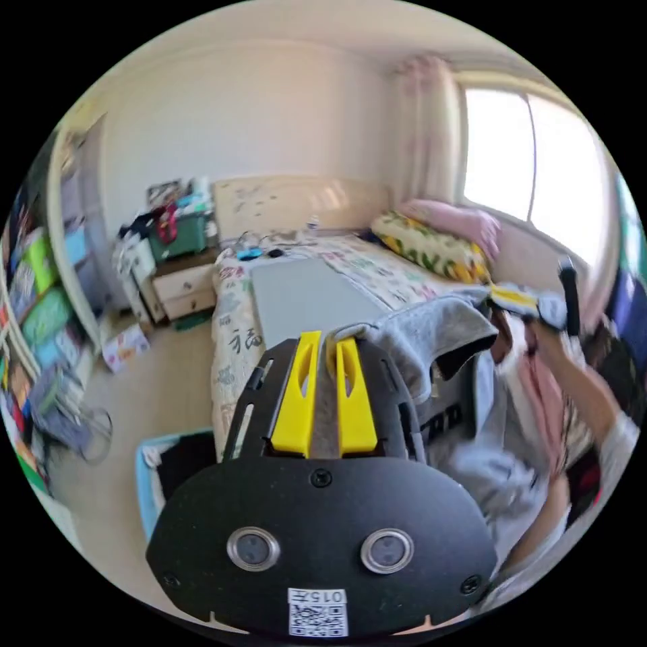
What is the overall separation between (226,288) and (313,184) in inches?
62.12

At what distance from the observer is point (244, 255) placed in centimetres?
125.4

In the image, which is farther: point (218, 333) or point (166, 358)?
point (166, 358)

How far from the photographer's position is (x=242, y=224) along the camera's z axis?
155.0 centimetres

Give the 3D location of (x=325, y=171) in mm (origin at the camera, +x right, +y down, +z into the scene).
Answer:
(-11, -1711, 1631)

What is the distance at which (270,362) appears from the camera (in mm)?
96

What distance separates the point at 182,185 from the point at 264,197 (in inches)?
32.07

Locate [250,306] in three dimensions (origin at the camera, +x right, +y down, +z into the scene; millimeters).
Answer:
(-323, -97, 763)

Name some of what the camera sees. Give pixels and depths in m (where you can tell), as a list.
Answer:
- nightstand [182,286]: 1.177 m
- gray sweatshirt [437,330]
- gray mat [303,296]: 0.814 m

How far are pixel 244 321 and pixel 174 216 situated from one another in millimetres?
1246

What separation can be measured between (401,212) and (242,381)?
6.336ft

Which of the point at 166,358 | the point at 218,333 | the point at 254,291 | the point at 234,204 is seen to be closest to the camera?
the point at 218,333

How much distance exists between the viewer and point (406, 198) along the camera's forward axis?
5.761 feet

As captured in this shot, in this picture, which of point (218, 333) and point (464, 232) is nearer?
point (218, 333)

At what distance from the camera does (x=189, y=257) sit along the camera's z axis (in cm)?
125.8

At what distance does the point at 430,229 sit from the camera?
1280 mm

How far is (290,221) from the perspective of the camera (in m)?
1.740

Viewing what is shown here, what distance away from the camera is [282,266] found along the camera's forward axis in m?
1.109
